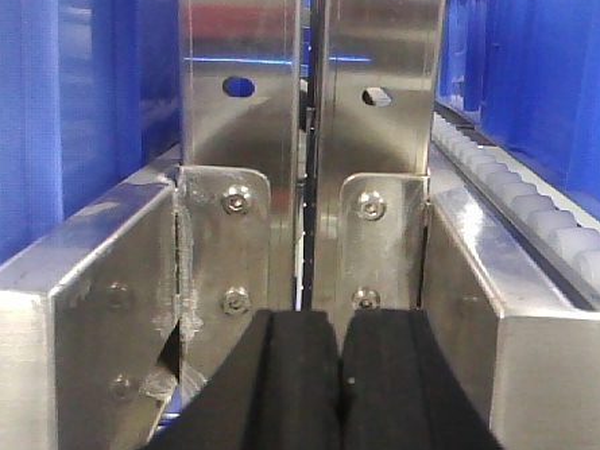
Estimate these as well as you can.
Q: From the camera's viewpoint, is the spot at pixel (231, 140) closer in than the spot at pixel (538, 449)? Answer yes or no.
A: no
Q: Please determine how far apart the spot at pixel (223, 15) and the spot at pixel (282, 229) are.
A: 9.0 centimeters
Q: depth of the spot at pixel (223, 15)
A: 24.8 centimeters
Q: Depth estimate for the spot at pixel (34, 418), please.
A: 16.7 centimeters
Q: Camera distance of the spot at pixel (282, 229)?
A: 28.1 centimeters
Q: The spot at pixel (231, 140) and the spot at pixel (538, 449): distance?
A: 15.9 centimeters
